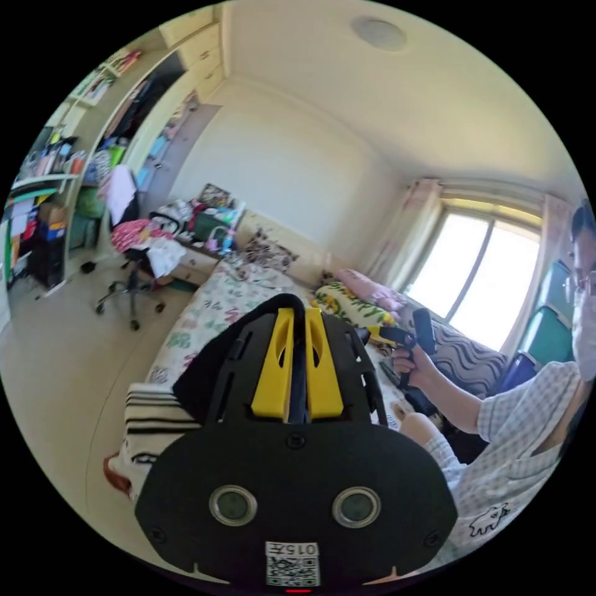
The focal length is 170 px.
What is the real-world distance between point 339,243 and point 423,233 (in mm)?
1463

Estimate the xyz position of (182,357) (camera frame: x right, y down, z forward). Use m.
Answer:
(-0.495, 0.228, 0.621)

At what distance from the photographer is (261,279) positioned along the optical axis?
6.507 ft

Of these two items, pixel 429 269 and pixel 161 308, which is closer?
pixel 161 308

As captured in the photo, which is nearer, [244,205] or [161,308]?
[161,308]

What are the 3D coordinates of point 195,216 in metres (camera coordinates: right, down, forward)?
(-1.404, -1.176, 1.923)

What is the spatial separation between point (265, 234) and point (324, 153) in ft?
5.651

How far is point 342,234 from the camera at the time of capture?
9.508ft

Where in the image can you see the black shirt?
(205, 379)

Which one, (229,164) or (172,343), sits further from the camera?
(229,164)

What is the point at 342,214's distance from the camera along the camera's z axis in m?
2.739

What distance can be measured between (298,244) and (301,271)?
1.468 ft

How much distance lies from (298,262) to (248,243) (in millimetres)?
851

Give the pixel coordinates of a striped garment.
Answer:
(151, 413)

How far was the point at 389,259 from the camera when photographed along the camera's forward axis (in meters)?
2.546

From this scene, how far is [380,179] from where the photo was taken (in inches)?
100.17

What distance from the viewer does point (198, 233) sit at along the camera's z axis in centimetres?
202.1

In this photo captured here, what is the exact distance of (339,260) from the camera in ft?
9.955

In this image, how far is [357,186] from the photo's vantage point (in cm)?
255.5
